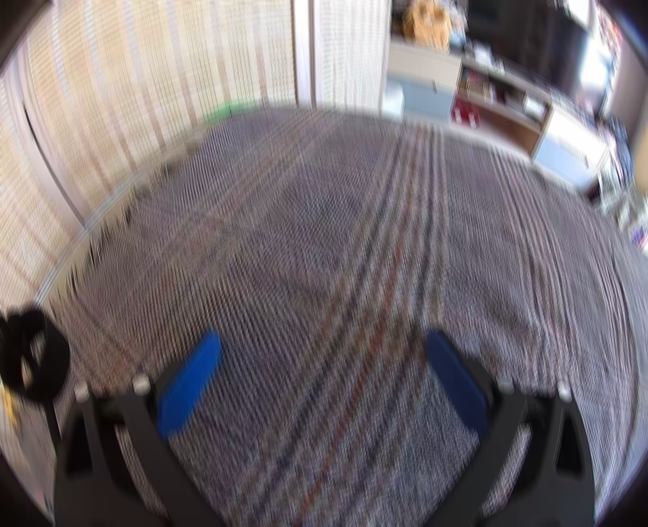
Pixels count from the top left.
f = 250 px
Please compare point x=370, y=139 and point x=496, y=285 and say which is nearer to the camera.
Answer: point x=496, y=285
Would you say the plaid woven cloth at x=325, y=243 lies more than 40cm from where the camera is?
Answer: no
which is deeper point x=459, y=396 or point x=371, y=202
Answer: point x=371, y=202
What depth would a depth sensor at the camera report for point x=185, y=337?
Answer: 12.7cm
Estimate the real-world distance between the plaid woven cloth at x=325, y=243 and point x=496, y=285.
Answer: 12.5cm
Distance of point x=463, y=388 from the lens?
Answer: 7.4cm
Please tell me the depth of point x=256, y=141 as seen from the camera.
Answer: 25.3cm
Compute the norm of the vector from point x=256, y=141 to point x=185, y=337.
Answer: 22.1cm
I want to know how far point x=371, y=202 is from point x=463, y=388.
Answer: 14.9cm
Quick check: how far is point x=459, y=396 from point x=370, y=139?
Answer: 25.8cm
